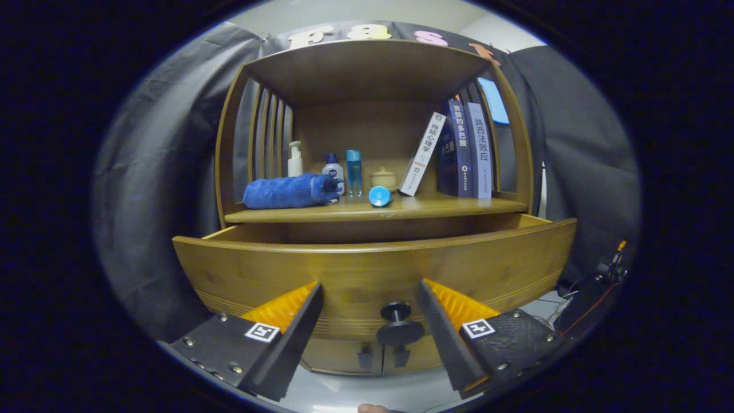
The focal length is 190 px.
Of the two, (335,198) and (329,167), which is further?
(329,167)

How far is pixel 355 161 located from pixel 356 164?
0.011 metres

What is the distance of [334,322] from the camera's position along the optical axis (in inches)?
5.83

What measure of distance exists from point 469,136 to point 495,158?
8.0 centimetres

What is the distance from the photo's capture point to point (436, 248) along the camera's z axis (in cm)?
13.7

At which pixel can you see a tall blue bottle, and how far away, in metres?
(354, 172), 0.498 metres

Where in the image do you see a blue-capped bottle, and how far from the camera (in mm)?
[332,167], 508 mm

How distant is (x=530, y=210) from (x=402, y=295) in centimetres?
27.0

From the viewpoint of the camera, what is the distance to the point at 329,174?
1.675 ft

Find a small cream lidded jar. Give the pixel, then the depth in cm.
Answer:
(384, 178), 47.8 cm

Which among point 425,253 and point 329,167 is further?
point 329,167

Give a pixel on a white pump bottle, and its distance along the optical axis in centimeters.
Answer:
(295, 160), 47.1 centimeters

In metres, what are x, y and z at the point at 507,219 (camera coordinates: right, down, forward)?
(0.248, 0.012, 0.277)

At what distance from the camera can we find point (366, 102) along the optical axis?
53.1 centimetres

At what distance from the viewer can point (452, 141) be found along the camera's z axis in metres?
0.374

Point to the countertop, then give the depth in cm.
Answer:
[379,210], 25.5 cm

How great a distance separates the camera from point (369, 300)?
14.4 cm

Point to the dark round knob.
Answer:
(397,312)

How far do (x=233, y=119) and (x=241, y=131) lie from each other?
460mm

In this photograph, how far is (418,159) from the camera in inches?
16.08

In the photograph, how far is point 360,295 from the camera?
0.143 m

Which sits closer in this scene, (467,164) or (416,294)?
(416,294)

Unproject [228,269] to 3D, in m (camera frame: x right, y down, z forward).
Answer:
(-0.144, 0.064, 0.141)
